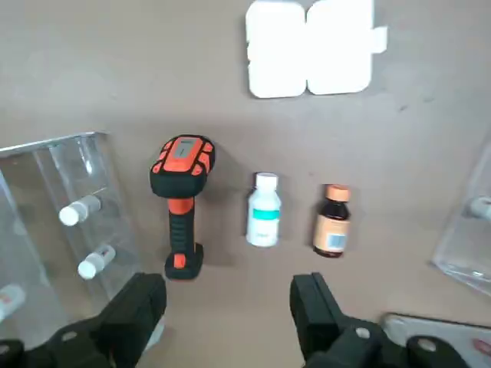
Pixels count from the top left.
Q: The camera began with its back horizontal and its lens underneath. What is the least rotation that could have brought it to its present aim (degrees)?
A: approximately 15 deg
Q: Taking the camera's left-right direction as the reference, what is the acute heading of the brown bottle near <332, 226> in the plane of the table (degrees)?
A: approximately 85 deg
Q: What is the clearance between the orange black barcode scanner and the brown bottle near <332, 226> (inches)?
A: approximately 6.1 inches
